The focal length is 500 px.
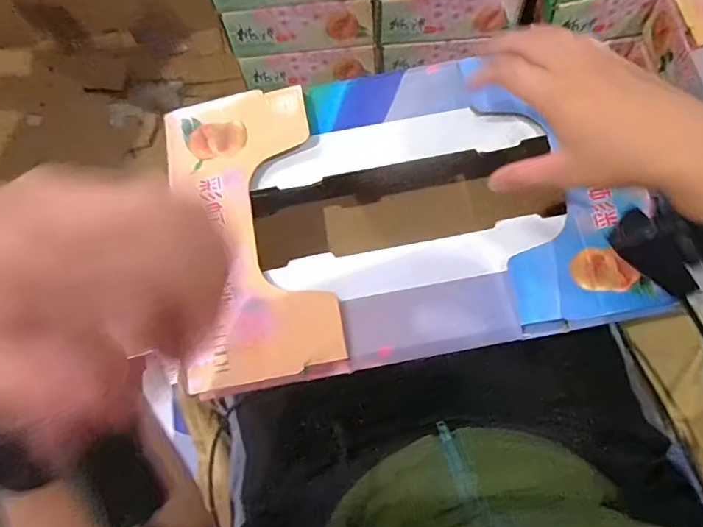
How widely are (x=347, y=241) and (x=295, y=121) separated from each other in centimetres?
13.5

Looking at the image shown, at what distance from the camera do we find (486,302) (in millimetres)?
389

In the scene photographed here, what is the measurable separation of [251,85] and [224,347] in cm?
65.3

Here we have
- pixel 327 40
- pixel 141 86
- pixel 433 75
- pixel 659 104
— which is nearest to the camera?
pixel 659 104

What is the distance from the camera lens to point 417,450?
406 millimetres

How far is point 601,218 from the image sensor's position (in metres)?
0.385

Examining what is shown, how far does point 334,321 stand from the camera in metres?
0.392

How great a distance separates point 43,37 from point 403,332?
53.06 inches

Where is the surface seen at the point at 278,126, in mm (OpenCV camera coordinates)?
(-62, -119, 431)

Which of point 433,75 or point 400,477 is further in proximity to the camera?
point 433,75

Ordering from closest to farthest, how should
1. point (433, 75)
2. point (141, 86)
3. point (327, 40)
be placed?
point (433, 75), point (327, 40), point (141, 86)

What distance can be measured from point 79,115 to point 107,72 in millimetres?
138

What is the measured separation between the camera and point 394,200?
0.503 m

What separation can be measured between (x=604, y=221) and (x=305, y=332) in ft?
0.836

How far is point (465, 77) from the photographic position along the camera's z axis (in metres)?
0.426

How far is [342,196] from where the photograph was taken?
0.502 metres

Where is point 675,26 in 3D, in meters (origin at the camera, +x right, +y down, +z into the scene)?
(0.505, -0.370, 0.730)

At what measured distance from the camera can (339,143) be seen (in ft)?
1.408

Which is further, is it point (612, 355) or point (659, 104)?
point (612, 355)

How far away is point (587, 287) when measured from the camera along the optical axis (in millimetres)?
376

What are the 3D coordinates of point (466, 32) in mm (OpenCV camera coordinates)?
(203, -407, 849)

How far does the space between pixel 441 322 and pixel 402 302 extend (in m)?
0.035

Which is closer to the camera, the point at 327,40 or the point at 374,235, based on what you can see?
the point at 374,235
